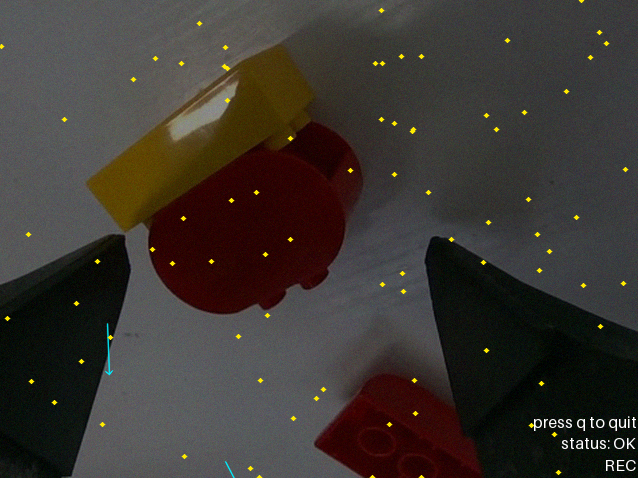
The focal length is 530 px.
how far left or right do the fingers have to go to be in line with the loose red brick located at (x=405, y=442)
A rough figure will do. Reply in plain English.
4cm right.

